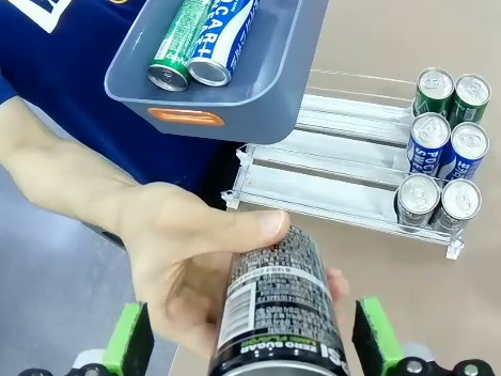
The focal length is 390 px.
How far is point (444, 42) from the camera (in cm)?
63.2
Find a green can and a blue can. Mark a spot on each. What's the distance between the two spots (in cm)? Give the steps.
Green can: at (168, 72), depth ≈ 40.3 cm
Blue can: at (224, 32), depth ≈ 39.2 cm
Difference in the image plane ≈ 7.4 cm
Depth difference = 40.3 - 39.2 = 1.1 cm
Distance = √(difference in the image plane² + depth difference²) = √(7.4² + 1.1²) = 7.5 cm
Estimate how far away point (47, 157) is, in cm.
34.6
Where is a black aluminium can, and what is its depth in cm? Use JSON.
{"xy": [279, 372], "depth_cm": 10.3}
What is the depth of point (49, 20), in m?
0.405
